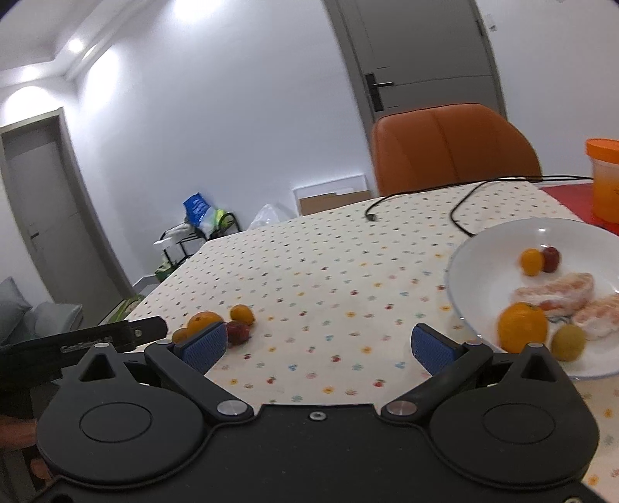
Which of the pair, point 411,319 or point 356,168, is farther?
point 356,168

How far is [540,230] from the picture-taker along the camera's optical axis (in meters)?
0.23

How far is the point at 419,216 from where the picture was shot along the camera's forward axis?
421mm

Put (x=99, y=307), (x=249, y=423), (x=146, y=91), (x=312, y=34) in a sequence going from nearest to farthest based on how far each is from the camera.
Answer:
(x=249, y=423) < (x=312, y=34) < (x=146, y=91) < (x=99, y=307)

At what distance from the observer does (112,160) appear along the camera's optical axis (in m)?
1.93

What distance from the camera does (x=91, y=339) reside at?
14.5 centimetres

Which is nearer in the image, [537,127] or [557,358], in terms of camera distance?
[557,358]

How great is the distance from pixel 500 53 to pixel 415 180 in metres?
1.28

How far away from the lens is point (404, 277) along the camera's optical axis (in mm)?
292

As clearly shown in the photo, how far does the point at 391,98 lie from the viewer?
140.3cm

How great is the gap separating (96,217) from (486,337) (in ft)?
9.56

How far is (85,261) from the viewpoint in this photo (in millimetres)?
2013

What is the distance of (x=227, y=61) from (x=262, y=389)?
1.89m

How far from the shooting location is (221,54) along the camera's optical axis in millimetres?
1428

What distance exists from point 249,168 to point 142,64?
1.25m

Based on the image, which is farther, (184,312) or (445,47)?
(445,47)

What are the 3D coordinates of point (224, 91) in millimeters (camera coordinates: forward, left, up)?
(1548, 594, 1042)

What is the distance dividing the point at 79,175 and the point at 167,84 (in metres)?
1.23

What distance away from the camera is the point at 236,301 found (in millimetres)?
349

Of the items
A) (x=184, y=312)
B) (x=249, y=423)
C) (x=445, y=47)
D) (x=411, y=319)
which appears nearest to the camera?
(x=249, y=423)

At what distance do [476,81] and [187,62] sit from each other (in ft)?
5.92

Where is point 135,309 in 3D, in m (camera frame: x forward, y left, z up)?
(0.411, 0.306, -0.090)

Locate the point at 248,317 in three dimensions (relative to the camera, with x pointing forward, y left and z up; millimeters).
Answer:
(291, 73, -63)
